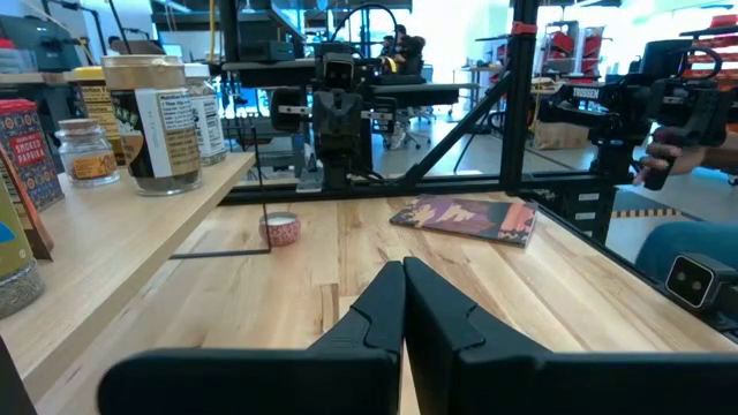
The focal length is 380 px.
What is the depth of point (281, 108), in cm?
56.5
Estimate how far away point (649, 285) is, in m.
0.43
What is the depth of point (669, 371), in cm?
3.5
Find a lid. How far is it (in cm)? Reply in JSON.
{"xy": [90, 73], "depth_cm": 38.7}
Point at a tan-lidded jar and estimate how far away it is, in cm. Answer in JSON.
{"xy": [144, 76], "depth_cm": 31.0}
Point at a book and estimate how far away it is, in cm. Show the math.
Location: (492, 220)
Edge pixels: (396, 214), (533, 225)
Size in pixels = √((533 − 396)² + (225 − 214)²) = 137 px
True size ≈ 23.6 cm
Distance = focal length × true size ÷ size in pixels = 380 × 23.6 ÷ 137 = 65.5 cm
